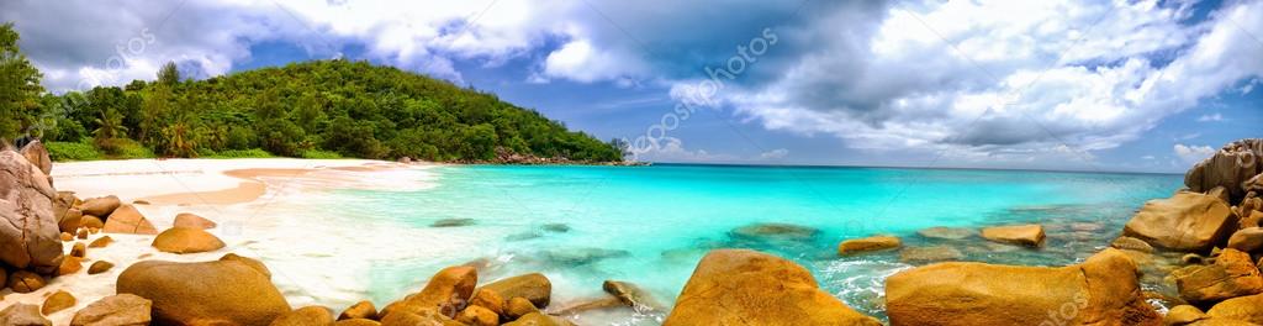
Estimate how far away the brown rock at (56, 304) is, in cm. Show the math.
Opposite edges: (41, 310), (77, 298)
Physical span ≈ 38.5 cm
Span in pixels = sqrt((77 - 41)^2 + (310 - 298)^2) = 38 px
Focal length ≈ 530 px
Distance = focal length * physical span / span in pixels = 530 * 38.5 / 38 = 537.0 cm
